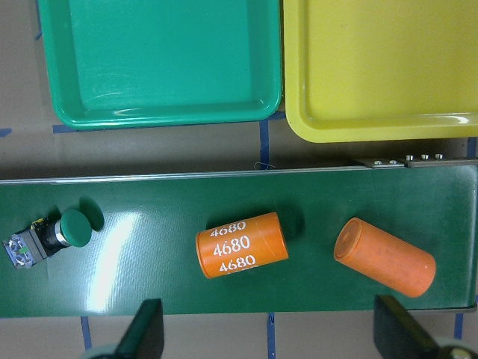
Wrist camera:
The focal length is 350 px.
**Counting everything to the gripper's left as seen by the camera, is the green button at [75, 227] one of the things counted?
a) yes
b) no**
a) yes

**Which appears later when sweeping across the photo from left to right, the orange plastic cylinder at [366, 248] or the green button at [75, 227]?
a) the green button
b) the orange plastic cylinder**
b) the orange plastic cylinder

